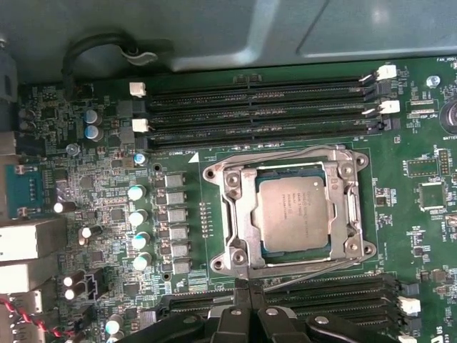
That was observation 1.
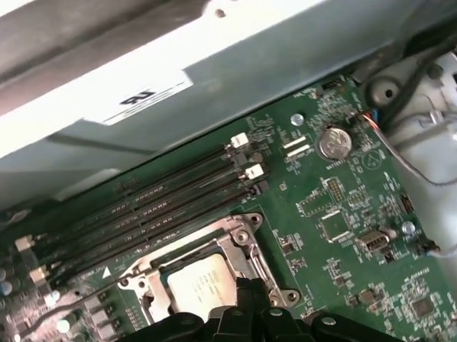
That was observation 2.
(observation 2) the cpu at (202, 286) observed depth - 18.7 centimetres
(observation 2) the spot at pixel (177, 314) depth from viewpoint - 10.7 centimetres
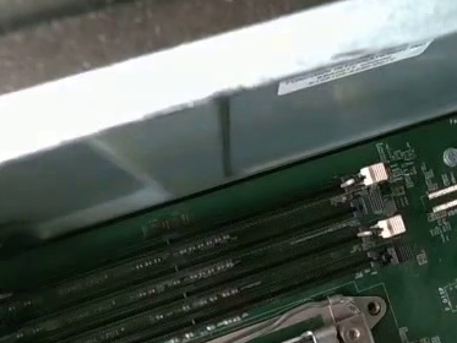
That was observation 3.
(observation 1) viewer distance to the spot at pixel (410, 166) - 17.8 centimetres
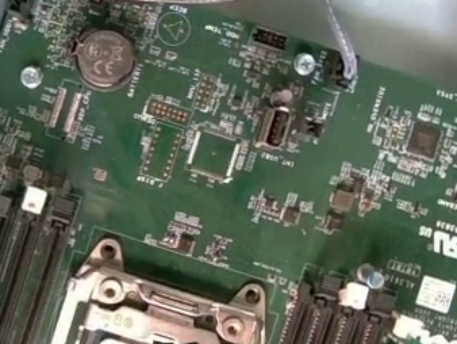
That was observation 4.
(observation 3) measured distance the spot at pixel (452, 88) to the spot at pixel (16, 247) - 16.3 centimetres
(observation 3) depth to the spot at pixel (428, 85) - 13.1 centimetres
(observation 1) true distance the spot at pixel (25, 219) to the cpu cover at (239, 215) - 12.5 centimetres
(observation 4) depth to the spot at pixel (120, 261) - 19.5 centimetres
